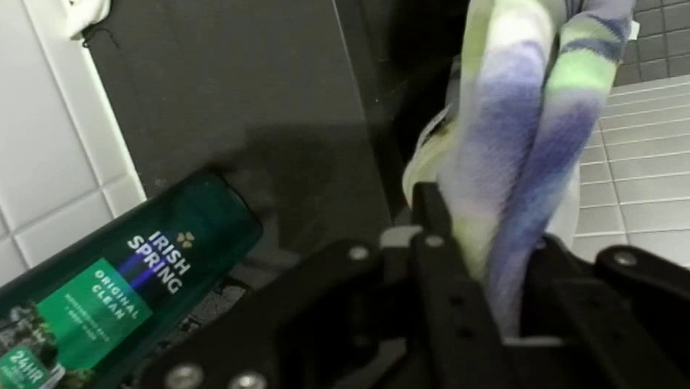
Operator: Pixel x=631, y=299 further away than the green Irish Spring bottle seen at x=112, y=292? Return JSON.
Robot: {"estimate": false}
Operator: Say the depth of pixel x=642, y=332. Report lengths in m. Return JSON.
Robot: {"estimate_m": 0.090}
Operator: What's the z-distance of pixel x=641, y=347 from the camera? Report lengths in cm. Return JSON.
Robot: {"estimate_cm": 8.6}
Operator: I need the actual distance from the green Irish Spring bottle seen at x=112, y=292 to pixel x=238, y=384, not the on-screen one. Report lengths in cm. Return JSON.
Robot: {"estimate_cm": 26.4}
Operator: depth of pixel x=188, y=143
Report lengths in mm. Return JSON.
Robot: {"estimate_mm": 400}
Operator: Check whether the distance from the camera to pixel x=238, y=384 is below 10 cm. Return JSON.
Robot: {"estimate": true}
